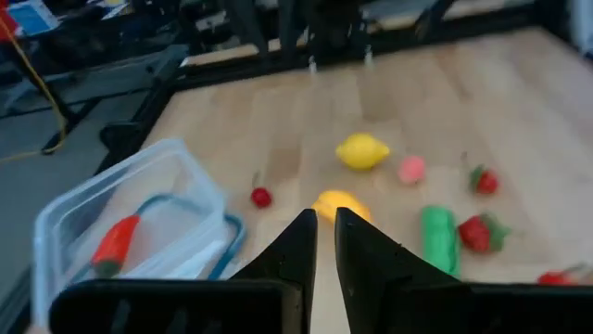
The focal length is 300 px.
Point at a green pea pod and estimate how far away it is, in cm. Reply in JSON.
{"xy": [439, 231], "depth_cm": 27.0}
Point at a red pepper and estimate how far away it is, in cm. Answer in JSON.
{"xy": [107, 260], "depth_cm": 31.2}
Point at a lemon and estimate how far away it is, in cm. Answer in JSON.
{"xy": [361, 151], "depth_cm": 35.4}
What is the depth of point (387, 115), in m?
0.441
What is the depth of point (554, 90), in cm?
40.5
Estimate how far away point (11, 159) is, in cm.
237.9
